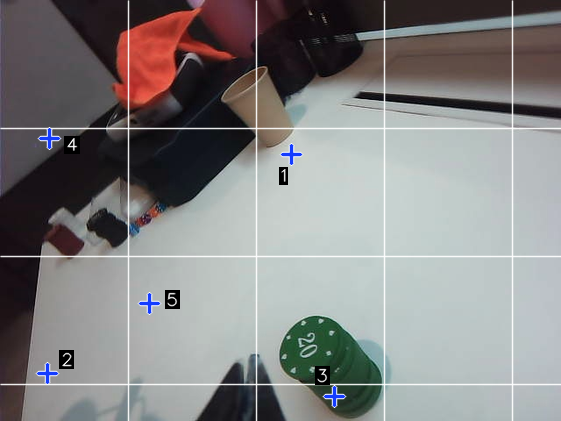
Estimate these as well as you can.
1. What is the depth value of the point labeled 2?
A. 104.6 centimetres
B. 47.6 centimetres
B. 47.6 centimetres
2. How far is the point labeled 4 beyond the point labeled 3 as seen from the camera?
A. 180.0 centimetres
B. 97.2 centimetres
A. 180.0 centimetres
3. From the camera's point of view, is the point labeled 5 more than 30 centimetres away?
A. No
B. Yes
B. Yes
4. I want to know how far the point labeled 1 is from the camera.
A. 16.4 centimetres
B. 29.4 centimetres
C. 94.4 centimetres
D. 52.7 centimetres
D. 52.7 centimetres
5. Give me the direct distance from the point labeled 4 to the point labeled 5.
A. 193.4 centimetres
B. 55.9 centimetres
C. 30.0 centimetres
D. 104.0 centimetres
A. 193.4 centimetres
